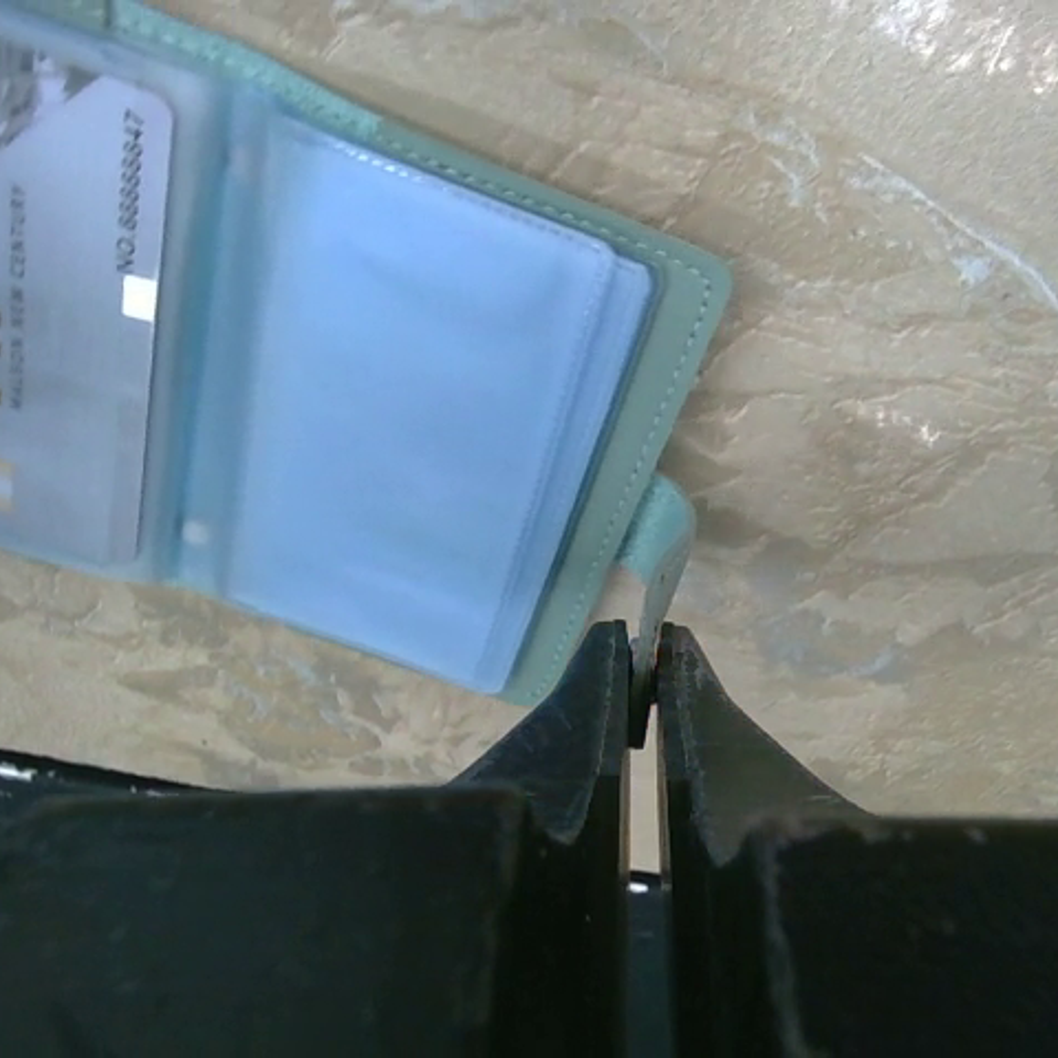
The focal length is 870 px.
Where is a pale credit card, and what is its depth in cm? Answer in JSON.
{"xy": [51, 153], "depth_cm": 13.0}
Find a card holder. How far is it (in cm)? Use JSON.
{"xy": [424, 373], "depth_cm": 14.6}
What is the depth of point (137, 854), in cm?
3.2
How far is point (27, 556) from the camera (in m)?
0.17
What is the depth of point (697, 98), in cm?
13.4
